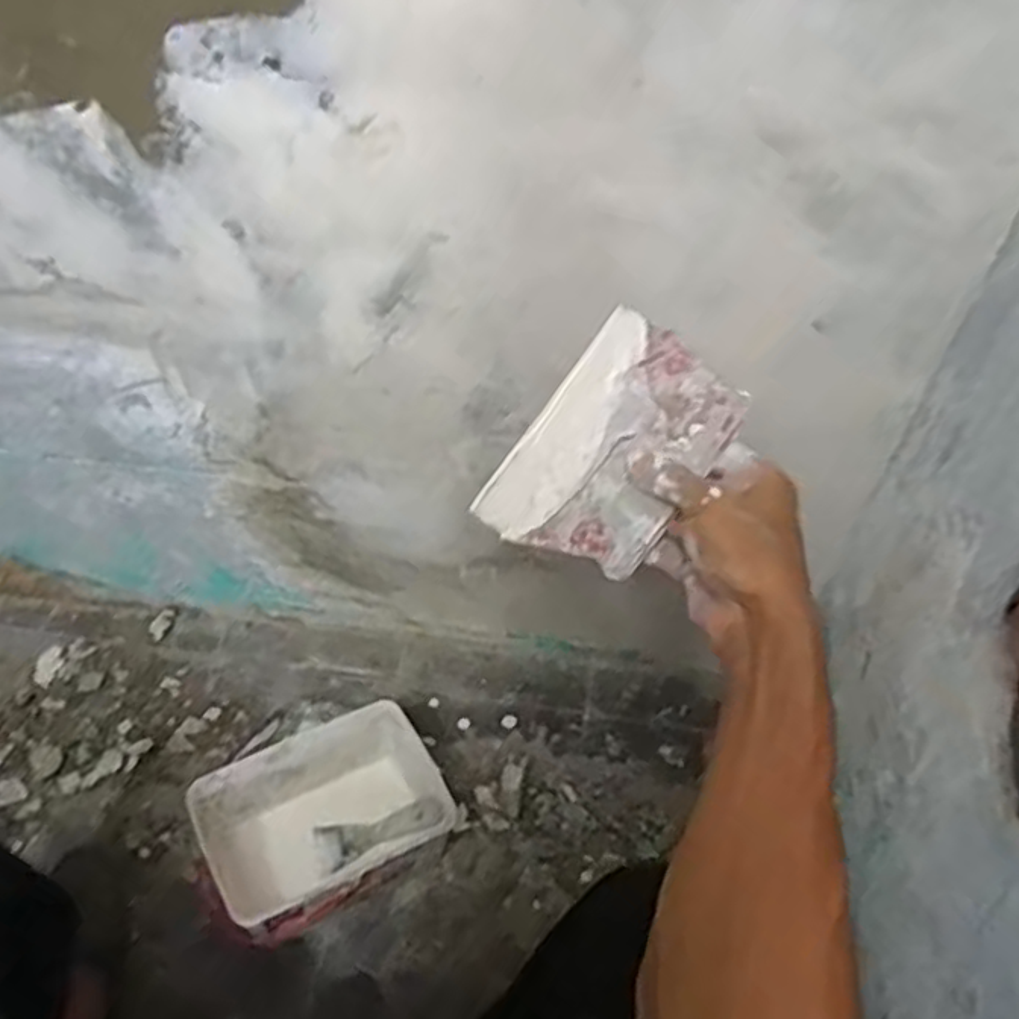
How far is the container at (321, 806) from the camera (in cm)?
95.6
